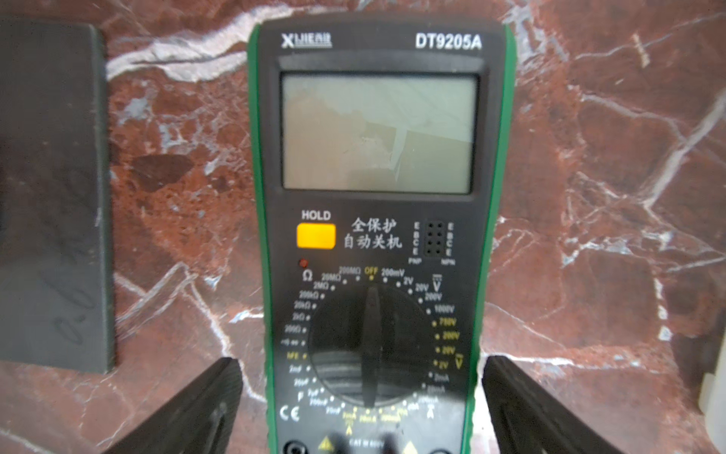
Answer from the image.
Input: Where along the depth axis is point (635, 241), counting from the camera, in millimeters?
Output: 108 millimeters
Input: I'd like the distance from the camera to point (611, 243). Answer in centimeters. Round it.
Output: 11 centimeters
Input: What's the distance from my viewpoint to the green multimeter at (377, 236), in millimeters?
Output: 84 millimeters
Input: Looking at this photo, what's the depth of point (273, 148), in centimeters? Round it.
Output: 8 centimeters
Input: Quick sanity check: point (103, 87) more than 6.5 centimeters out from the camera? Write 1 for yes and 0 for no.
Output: 1
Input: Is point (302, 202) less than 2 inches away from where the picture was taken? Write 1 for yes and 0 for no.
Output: 0
